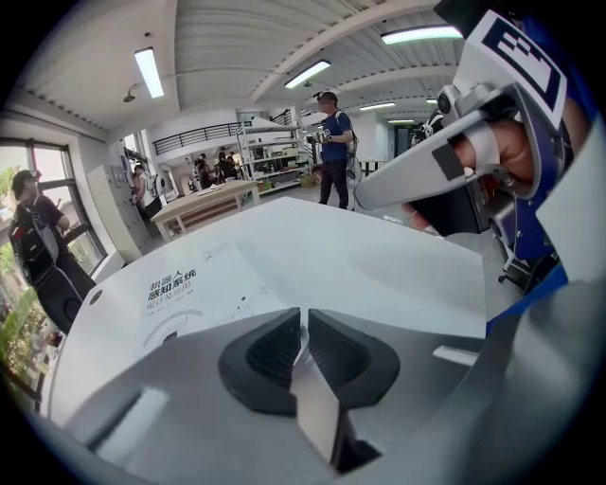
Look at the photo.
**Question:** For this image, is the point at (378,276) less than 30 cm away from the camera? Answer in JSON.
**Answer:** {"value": true}

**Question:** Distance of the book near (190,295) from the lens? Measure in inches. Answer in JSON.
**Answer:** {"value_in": 6.4}

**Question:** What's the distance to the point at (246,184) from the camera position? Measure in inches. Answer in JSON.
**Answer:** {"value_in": 49.3}

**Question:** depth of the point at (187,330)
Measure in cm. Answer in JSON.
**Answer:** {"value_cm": 11.8}

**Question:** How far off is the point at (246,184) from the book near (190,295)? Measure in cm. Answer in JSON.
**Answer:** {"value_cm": 130.5}

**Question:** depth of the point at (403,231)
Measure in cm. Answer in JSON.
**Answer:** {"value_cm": 24.9}

